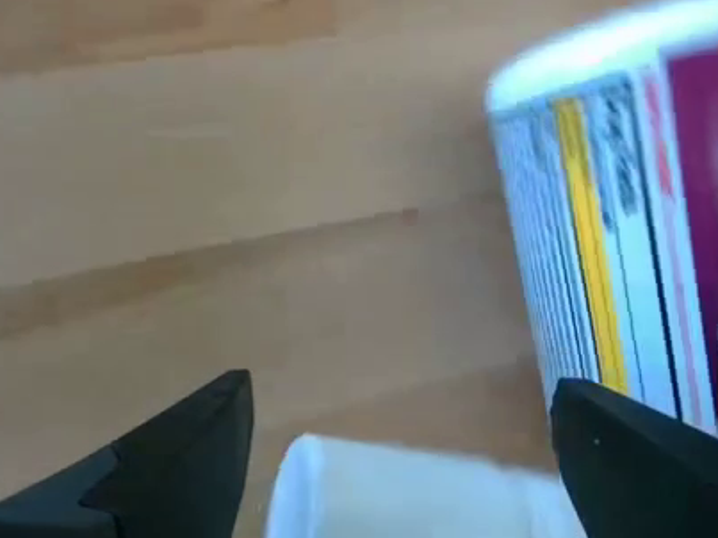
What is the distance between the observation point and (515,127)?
0.135 m

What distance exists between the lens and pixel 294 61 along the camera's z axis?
15.0 centimetres

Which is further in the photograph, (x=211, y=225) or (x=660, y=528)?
(x=211, y=225)

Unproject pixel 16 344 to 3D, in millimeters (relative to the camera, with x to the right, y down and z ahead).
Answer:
(-85, 19, 140)

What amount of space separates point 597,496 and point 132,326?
0.375ft

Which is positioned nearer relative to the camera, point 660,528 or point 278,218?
point 660,528

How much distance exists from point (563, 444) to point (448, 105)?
0.324ft

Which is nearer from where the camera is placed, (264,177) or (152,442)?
(152,442)

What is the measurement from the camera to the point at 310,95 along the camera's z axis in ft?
0.499

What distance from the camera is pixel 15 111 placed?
13.4 centimetres

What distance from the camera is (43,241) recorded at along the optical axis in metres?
0.139

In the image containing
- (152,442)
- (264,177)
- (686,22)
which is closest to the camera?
(152,442)

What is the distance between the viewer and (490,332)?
0.173 meters

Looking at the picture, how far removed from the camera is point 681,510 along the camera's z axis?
0.069 m

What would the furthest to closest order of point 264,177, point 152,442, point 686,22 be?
point 264,177
point 686,22
point 152,442

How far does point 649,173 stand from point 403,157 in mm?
65

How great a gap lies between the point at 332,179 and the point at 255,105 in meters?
0.027

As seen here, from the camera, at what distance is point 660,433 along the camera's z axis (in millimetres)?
78

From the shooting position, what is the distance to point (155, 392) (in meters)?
0.150

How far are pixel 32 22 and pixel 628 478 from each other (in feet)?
0.497

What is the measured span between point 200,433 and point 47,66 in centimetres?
10.4

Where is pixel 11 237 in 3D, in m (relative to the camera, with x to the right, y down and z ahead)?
(-0.084, -0.007, 0.137)

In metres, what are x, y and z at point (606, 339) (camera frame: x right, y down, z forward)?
(0.055, 0.016, 0.128)
